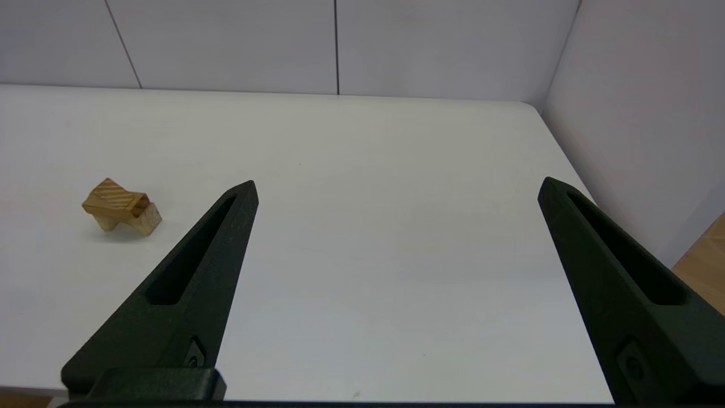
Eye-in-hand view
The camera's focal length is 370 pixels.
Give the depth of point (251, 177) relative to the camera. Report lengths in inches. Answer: Point (251, 177) sits about 19.5 inches away.
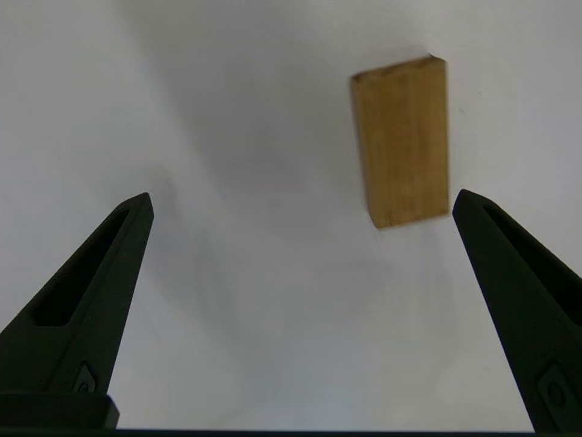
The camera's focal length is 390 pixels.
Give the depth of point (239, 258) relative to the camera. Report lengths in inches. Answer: Point (239, 258) sits about 9.0 inches away.
